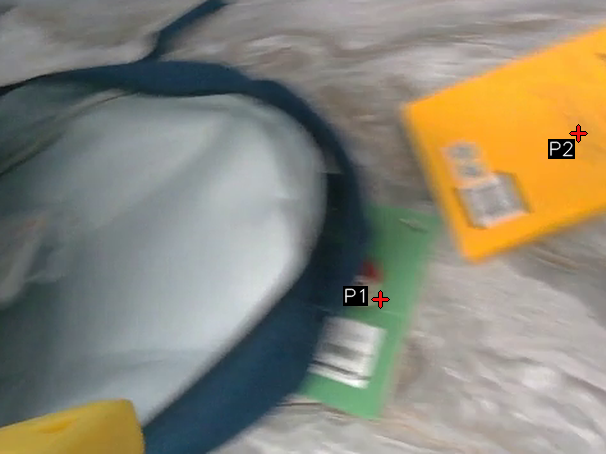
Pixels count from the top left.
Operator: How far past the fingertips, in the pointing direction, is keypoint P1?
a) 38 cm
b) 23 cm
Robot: b
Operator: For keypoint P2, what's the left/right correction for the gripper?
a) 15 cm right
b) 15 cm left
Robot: a
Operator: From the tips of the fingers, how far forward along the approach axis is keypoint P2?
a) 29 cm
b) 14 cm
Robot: a
